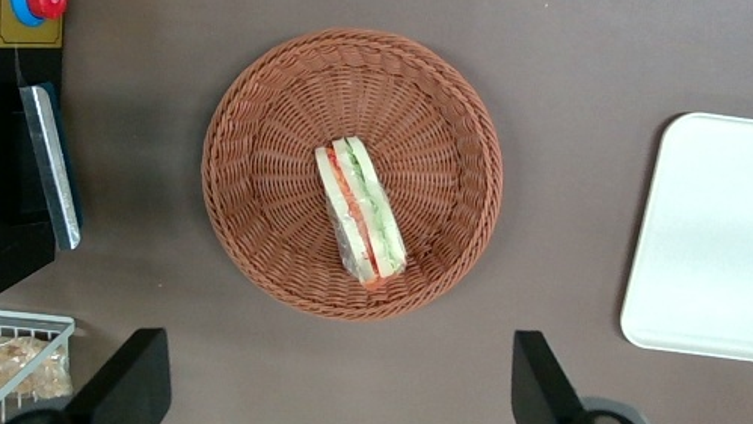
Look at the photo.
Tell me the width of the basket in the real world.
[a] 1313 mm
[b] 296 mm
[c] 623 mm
b
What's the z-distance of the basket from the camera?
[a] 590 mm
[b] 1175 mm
a
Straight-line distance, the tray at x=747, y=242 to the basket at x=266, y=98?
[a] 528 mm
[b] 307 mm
a
